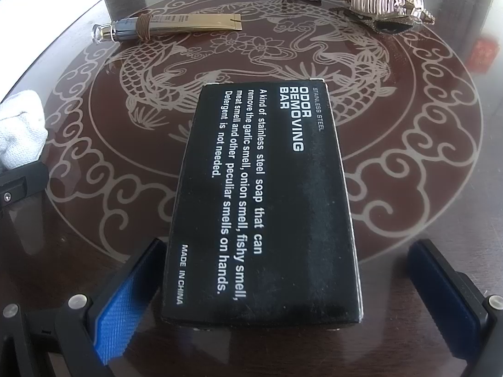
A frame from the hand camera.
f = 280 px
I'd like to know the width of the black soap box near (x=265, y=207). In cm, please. 6.4 cm
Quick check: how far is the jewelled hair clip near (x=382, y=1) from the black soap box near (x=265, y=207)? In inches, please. 8.5 in
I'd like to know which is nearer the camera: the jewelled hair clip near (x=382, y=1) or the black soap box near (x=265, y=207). The black soap box
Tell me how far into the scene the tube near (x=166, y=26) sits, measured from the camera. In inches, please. 8.6 in
